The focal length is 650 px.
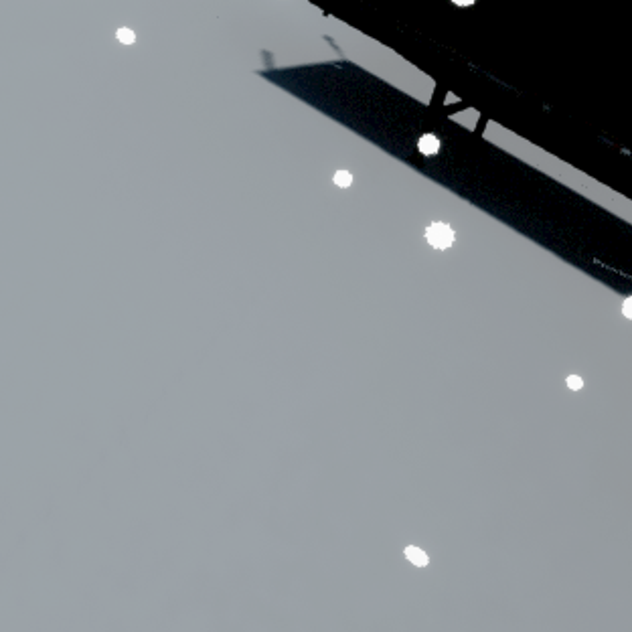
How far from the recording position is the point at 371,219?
7066 millimetres

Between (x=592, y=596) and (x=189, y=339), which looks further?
(x=189, y=339)

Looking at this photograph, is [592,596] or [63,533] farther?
[592,596]

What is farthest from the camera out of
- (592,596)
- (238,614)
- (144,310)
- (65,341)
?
(144,310)

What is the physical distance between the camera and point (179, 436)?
4.30 metres

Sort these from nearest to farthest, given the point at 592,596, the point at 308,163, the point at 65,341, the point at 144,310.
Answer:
the point at 592,596
the point at 65,341
the point at 144,310
the point at 308,163

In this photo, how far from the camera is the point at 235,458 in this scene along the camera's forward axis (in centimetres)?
425

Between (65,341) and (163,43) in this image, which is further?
(163,43)

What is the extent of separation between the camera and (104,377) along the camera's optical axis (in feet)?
15.0

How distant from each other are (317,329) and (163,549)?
2289 millimetres

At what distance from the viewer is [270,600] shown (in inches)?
140

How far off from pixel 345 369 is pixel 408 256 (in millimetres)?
1993

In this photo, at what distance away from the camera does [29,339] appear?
15.4ft

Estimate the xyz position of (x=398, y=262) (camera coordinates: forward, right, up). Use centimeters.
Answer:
(654, 86, 53)

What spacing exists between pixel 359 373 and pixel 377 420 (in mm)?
496

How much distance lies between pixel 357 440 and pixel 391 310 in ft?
5.37

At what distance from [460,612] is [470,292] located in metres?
3.49

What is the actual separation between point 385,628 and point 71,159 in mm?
5070

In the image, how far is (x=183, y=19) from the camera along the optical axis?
1018 cm

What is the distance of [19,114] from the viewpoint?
272 inches

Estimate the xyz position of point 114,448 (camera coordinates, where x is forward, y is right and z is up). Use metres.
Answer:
(4.15, -1.18, -0.82)

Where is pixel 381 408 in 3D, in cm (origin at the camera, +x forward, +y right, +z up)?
(489, 52, -71)

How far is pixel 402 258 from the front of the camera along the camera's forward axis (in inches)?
261
